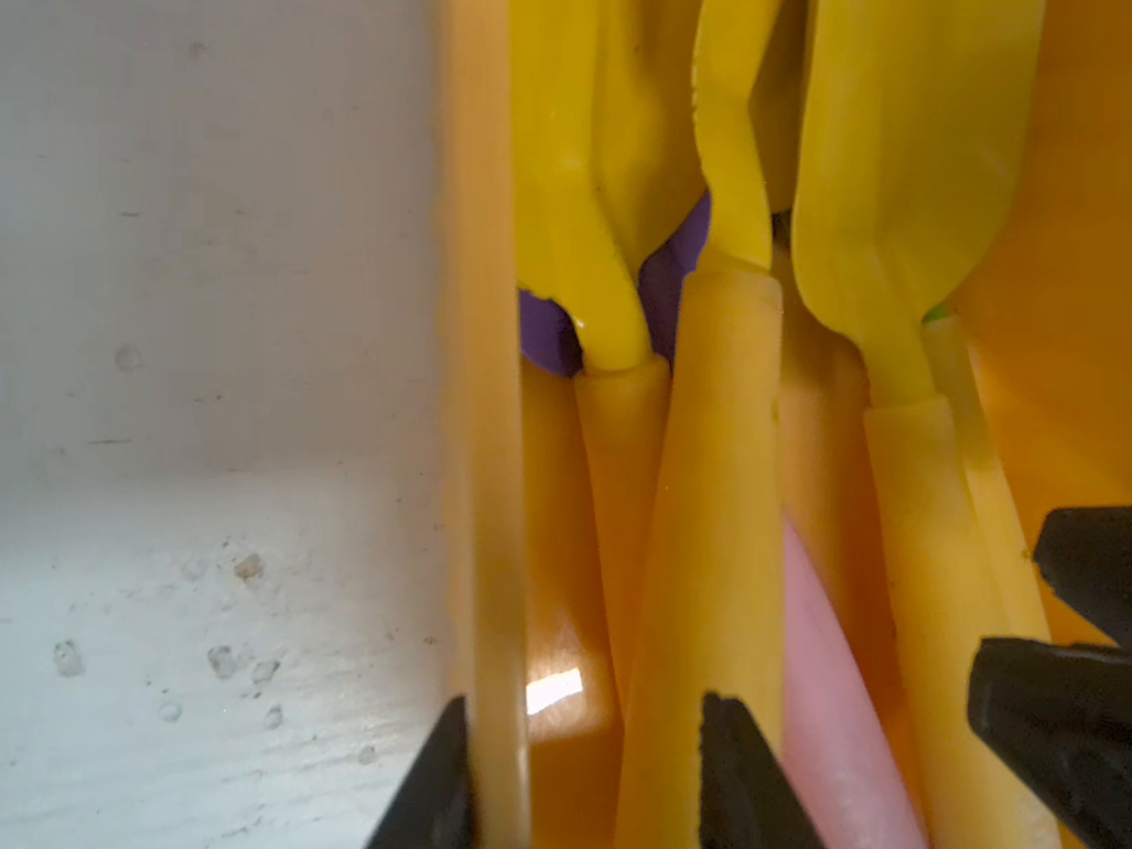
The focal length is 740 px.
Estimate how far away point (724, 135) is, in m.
0.13
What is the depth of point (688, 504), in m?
0.12
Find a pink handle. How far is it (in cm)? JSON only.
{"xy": [837, 754], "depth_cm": 14.7}
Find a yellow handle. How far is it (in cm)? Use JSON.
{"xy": [711, 580], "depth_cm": 12.2}
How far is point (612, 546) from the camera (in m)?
0.14
